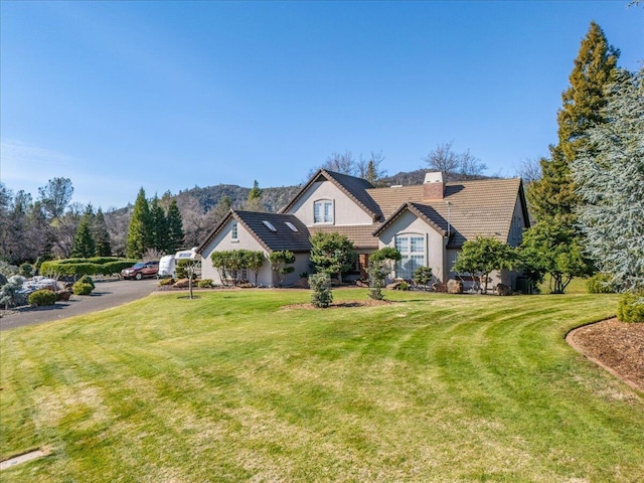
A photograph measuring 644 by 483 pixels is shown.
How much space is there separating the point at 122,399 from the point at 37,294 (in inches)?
757

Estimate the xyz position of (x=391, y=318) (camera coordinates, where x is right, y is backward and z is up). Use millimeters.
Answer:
(2328, -13758, -2563)

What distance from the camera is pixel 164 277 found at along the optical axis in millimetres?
39062

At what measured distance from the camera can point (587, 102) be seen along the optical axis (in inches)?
1126

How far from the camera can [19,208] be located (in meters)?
69.1

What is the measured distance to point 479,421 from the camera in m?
6.20

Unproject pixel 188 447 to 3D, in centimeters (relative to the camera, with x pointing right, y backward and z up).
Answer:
(-201, -623, -310)

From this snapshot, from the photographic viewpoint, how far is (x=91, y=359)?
11.7 meters

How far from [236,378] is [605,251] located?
442 inches

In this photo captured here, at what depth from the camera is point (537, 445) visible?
215 inches

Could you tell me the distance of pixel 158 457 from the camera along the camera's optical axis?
607 cm

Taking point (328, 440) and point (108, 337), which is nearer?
point (328, 440)

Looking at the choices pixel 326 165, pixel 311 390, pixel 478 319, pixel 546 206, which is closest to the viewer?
pixel 311 390

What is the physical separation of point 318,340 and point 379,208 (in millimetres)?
21273

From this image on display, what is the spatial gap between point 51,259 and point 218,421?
60.4 metres

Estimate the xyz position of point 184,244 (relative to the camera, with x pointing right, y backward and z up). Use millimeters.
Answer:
(-23704, -71312, -434)

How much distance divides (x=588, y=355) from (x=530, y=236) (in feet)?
52.2

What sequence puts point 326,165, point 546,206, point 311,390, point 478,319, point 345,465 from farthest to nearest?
1. point 326,165
2. point 546,206
3. point 478,319
4. point 311,390
5. point 345,465

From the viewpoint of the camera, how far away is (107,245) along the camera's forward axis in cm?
6278

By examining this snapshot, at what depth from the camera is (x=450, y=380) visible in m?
7.78

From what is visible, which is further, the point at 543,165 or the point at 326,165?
the point at 326,165

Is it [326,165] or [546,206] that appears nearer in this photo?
[546,206]

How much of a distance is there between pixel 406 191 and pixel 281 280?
464 inches
